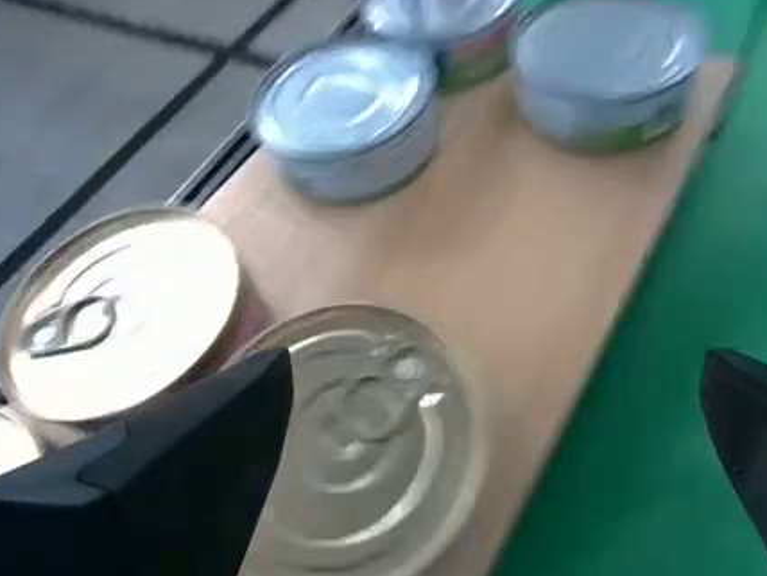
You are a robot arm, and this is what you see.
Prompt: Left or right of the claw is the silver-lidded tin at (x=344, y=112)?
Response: Easy: left.

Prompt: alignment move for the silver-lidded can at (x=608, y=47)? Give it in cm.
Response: 6 centimeters right and 6 centimeters up, roughly.

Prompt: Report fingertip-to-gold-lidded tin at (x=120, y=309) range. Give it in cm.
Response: About 15 centimeters.

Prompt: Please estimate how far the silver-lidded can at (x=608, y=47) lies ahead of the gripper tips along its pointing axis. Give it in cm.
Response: Still 18 centimeters.

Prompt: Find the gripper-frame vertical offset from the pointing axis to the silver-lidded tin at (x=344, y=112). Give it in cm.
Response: Shift 4 centimeters up.

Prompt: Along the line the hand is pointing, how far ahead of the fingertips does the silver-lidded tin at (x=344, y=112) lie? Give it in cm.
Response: Looks like 17 centimeters.

